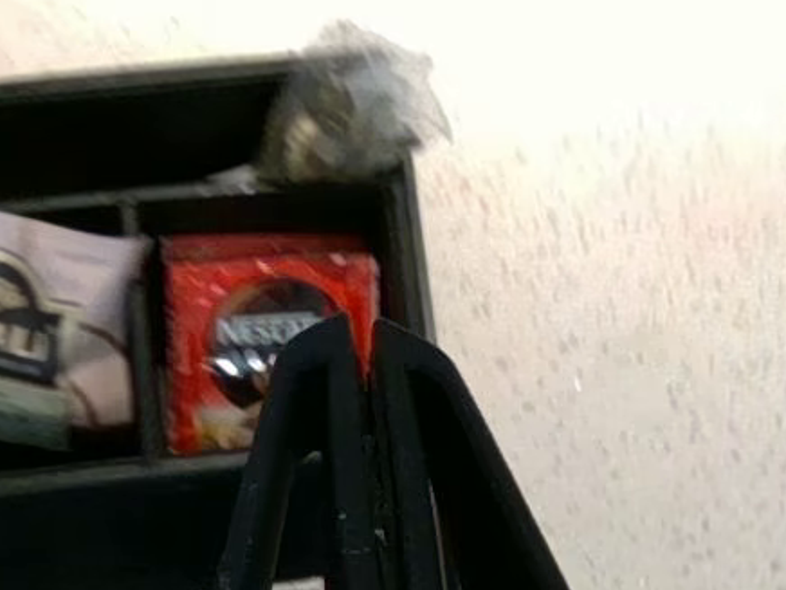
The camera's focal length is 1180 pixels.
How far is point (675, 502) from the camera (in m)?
0.400
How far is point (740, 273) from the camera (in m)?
0.428
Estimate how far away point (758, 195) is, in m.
0.438
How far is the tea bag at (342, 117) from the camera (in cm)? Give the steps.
Real size ≈ 4.2 cm
Endpoints: (284, 92), (418, 149)
Size in pixels = sqrt((418 - 284)^2 + (149 - 92)^2) = 146 px
Depth = focal length * real size / size in pixels = 1180 * 4.2 / 146 = 33.9 cm
